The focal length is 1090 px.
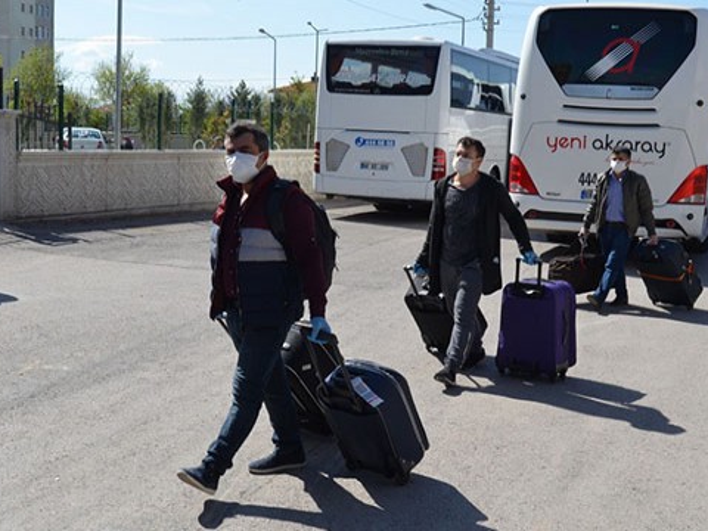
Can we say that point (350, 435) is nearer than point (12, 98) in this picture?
Yes

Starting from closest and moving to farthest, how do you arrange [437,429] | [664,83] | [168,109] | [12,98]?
[437,429], [664,83], [12,98], [168,109]

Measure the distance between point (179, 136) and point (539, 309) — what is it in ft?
53.6

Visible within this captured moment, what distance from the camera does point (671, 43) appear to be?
1381cm

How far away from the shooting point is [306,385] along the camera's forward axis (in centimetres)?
582

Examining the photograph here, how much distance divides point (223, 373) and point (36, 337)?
1.89 metres

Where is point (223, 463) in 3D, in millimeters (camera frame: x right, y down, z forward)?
(-599, 910, 4967)

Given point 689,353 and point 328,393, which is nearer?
point 328,393

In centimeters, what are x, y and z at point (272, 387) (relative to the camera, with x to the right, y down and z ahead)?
(-40, 59, 530)

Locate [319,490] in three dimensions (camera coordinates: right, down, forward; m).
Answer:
(-0.17, 1.08, 5.20)

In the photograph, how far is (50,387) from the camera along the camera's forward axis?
23.0 ft

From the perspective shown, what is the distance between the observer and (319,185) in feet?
67.6

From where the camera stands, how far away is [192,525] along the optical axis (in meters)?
4.66

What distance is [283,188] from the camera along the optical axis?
4.95 metres

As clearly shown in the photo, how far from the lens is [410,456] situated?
17.3 ft

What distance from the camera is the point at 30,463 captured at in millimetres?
5417

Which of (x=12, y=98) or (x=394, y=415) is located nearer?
(x=394, y=415)

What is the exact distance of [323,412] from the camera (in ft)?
17.8

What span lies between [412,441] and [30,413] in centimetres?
243

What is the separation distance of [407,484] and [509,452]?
858 mm

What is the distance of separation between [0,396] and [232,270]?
8.31ft

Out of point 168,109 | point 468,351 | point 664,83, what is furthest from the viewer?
point 168,109

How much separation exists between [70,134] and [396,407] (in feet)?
46.2
